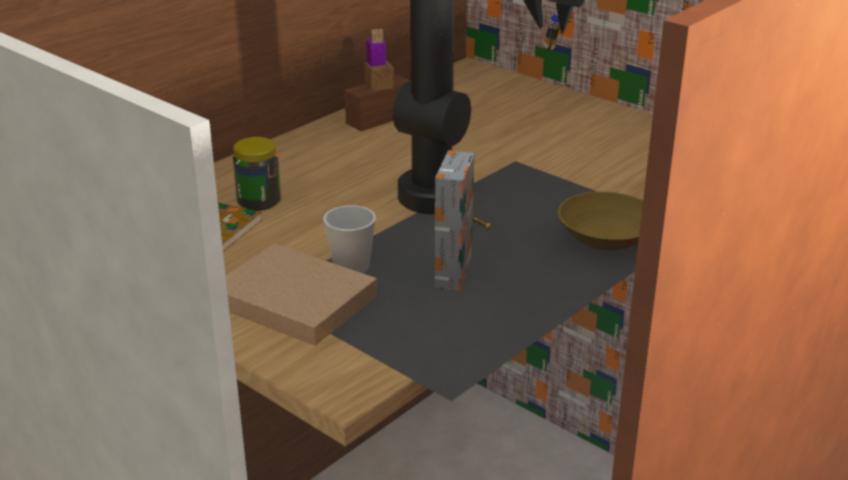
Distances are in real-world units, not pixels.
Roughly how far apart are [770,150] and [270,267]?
0.769 m

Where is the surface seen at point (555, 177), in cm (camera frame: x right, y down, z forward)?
(21.8, -10.4, 181.4)

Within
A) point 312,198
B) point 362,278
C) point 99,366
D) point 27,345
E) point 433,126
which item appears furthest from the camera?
point 312,198

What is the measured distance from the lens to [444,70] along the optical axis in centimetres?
161.1

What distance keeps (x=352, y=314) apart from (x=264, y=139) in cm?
39.1

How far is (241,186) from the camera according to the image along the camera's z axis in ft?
5.555

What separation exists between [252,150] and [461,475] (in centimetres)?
103.9

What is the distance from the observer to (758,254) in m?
1.012

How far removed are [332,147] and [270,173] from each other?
0.819 ft

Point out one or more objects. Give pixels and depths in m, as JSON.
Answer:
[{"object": "jar", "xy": [256, 173], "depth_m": 1.675}, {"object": "bowl", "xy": [603, 219], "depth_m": 1.673}]

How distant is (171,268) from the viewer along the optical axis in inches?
40.84

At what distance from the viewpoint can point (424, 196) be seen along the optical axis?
5.532 feet

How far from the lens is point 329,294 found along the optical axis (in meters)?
1.449

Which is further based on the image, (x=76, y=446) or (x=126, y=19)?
(x=126, y=19)

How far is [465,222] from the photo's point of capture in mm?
1486

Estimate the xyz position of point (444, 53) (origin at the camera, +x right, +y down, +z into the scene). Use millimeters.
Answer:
(30, -273, 1597)

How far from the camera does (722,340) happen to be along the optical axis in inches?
40.02

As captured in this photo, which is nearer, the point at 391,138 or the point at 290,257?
the point at 290,257
